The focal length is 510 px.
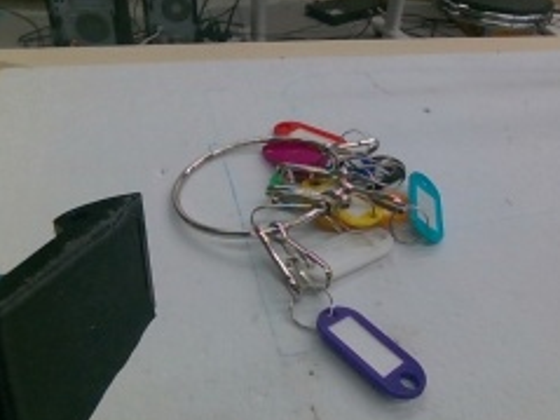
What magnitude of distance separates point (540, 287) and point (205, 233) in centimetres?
15.6

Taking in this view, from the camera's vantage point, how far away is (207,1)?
227.8 centimetres

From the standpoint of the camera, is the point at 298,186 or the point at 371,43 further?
the point at 371,43

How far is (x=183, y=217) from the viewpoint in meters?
0.24

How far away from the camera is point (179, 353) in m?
0.20

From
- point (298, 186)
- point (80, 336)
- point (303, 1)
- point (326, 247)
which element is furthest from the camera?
point (303, 1)

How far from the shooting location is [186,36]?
1603mm

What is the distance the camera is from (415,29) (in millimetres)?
2232

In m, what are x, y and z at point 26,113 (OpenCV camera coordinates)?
(-0.149, -0.058, 0.319)

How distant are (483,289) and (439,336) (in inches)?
1.42

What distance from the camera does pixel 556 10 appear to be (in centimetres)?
247.9

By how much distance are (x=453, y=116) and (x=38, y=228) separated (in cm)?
25.9

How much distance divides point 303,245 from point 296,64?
20.1cm

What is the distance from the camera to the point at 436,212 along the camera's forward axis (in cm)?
25.6

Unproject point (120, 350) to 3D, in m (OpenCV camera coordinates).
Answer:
(-0.024, 0.022, 0.083)

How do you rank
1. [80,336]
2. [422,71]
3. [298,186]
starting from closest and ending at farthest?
1. [80,336]
2. [298,186]
3. [422,71]

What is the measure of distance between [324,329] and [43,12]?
2.36 meters

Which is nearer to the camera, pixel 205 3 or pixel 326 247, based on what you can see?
pixel 326 247

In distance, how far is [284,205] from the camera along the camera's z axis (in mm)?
249

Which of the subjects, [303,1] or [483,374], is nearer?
[483,374]

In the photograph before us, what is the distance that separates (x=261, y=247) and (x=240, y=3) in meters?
2.26

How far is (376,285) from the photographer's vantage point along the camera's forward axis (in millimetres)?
221

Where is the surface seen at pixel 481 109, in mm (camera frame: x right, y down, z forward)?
(146, -73, 351)
